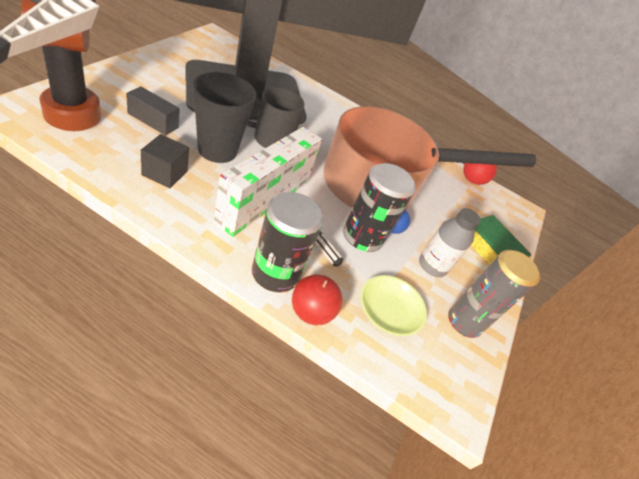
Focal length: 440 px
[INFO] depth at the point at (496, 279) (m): 0.52
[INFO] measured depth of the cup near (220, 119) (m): 0.62
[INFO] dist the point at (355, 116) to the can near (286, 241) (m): 0.35
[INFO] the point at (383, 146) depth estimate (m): 0.80
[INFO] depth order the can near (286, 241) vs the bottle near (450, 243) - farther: bottle
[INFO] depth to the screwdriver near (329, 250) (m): 0.61
